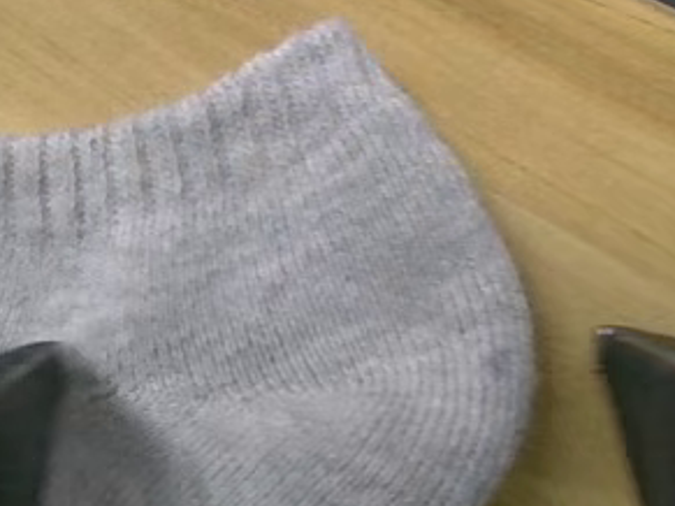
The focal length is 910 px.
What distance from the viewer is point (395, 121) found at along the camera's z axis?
11.1 centimetres

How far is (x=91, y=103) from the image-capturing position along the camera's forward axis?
119mm

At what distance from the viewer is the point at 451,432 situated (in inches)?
3.72

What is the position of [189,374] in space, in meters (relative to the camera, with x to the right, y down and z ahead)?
(-0.017, 0.014, 0.103)

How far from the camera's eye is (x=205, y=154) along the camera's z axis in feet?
0.37

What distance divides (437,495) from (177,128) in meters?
0.05

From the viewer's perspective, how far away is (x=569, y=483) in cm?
10.0

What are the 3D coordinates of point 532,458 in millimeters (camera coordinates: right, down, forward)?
(21, 22, 100)

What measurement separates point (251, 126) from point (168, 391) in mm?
34

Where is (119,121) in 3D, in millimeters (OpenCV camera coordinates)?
(-28, -16, 113)

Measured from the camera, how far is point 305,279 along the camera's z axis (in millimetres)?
105

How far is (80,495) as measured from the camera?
0.317 feet

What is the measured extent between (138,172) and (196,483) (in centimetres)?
3.9

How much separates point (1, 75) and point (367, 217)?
56mm

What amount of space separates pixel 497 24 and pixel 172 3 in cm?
4.3

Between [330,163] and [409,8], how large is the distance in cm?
2.6

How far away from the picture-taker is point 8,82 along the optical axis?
0.12 meters

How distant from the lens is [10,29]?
0.12 m
